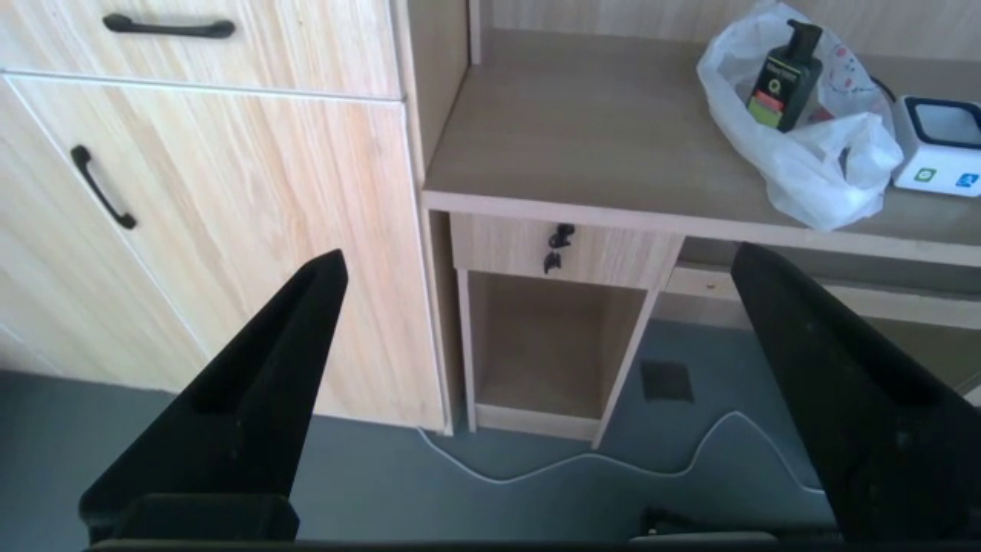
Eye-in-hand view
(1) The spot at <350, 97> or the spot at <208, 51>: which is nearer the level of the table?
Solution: spot at <350, 97>
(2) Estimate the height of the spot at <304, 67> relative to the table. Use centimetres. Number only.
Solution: 13.8
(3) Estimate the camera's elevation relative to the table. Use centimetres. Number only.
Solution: 39.6
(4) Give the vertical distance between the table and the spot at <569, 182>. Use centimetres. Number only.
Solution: 0.0
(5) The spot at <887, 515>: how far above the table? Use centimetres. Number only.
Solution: 31.3
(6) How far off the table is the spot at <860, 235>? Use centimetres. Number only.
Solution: 0.0
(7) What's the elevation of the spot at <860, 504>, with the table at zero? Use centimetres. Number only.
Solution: 30.8
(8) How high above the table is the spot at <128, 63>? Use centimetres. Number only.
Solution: 12.9
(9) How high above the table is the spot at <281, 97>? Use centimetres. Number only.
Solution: 10.5
